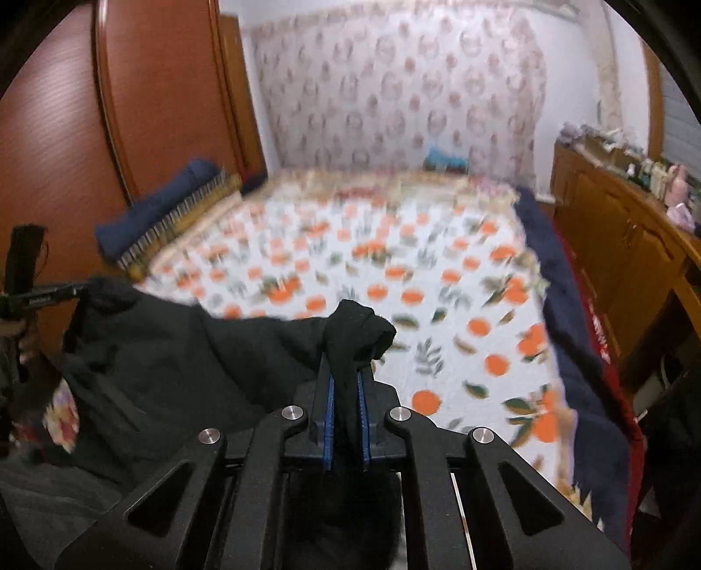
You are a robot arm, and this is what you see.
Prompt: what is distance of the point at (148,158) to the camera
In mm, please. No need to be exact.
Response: 779 millimetres

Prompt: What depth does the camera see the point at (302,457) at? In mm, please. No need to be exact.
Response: 62 millimetres

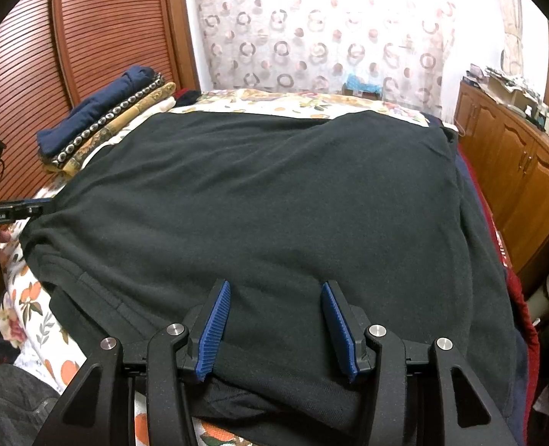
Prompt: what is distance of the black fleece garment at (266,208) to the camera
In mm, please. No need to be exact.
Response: 172 millimetres

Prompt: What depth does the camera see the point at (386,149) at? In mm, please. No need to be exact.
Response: 197 millimetres

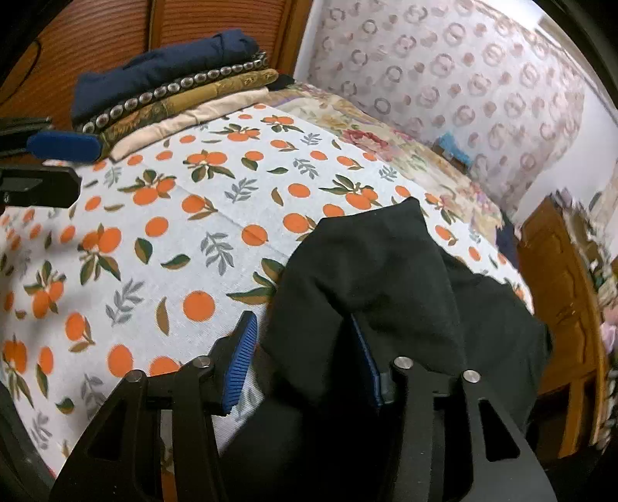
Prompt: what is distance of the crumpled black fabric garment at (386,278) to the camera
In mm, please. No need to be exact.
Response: 120 millimetres

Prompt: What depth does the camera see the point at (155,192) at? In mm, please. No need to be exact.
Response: 183 millimetres

